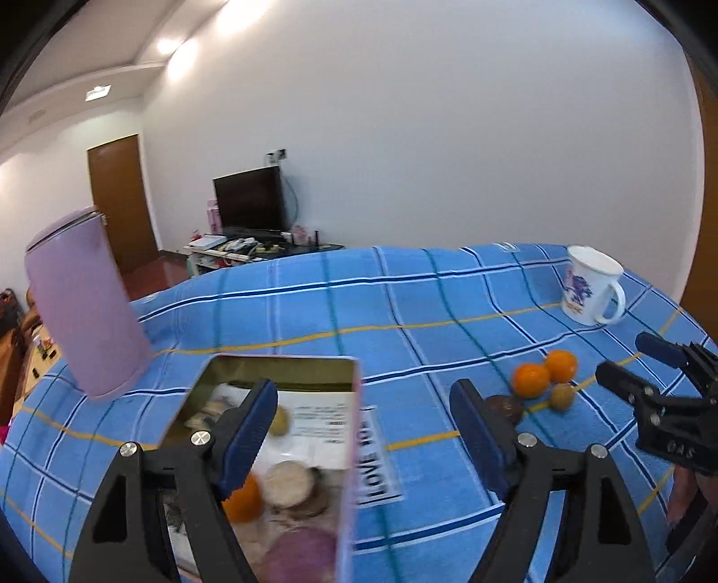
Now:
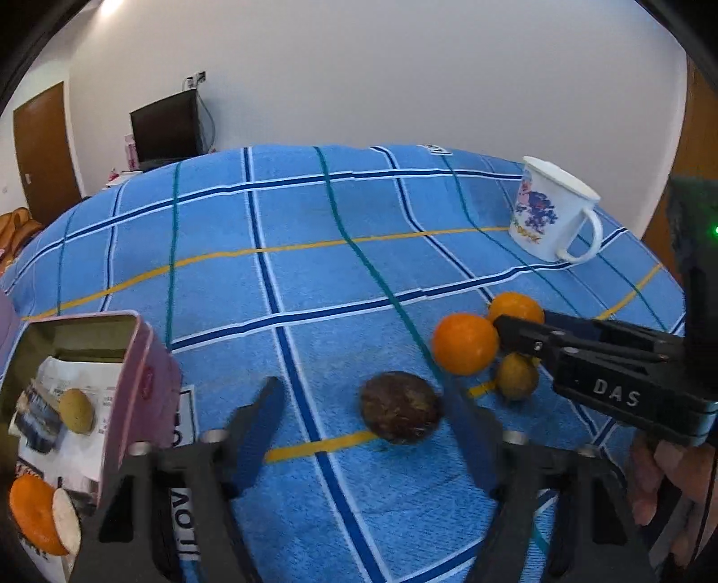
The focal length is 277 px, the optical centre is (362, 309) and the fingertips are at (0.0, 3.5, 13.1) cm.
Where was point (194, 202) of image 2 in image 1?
[344, 287]
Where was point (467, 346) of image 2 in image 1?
[533, 382]
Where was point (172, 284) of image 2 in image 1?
[339, 344]
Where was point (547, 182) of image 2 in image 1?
[583, 268]
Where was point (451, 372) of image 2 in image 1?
[523, 396]
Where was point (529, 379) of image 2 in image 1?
[568, 399]
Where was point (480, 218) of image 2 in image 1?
[540, 298]
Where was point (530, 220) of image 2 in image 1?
[574, 297]
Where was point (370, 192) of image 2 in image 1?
[467, 286]
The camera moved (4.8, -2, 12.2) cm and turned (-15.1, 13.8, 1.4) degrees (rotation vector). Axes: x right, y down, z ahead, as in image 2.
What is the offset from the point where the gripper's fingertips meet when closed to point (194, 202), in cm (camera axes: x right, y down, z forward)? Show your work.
Same point in image 1: (344, 287)
Lens distortion: too large to triangulate
Depth by eye ~ 21.4 cm
Right of the camera ~ -16.0 cm
Down from the camera ~ -10.2 cm
Offset = (right, down, depth) - fingertips = (-16.0, -10.2, 21.4) - (0.0, 3.5, 13.1) = (-16.0, -13.7, 8.3) cm
Between the fingers? no
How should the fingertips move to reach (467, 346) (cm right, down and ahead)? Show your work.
Same point in image 1: (533, 382)
Lens distortion: too large to triangulate
Depth by eye ~ 13.5 cm
Right of the camera ~ 5.5 cm
Down from the camera ~ 1.9 cm
Offset = (right, down, depth) - fingertips = (5.5, 1.9, 13.5) - (0.0, 3.5, 13.1) = (5.5, -1.6, 0.4) cm
Between the fingers? no
